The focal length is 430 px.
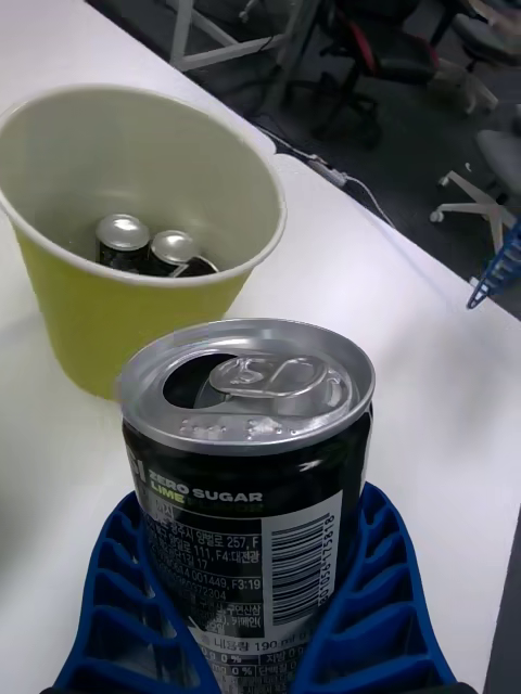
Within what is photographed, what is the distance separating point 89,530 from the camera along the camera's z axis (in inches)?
14.72

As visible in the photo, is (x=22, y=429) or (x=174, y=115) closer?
(x=174, y=115)

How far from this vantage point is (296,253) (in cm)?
65.0

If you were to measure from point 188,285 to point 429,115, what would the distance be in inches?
135.16

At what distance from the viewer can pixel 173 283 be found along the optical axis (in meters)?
0.26

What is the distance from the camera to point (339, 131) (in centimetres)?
252.6

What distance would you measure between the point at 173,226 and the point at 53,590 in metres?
0.35

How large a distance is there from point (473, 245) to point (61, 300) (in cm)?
246.6

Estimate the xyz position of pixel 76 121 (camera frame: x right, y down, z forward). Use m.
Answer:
(-0.145, -0.181, 0.337)

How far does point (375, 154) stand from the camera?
8.220 ft

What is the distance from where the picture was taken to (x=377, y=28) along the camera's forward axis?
2182 millimetres

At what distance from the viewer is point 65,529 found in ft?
1.21

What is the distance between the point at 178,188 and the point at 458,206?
2305 mm

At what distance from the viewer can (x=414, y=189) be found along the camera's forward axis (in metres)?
2.43

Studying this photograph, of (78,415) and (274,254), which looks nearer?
(78,415)

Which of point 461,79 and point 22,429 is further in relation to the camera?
point 461,79

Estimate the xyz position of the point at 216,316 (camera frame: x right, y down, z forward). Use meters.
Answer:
(-0.034, -0.027, 0.341)
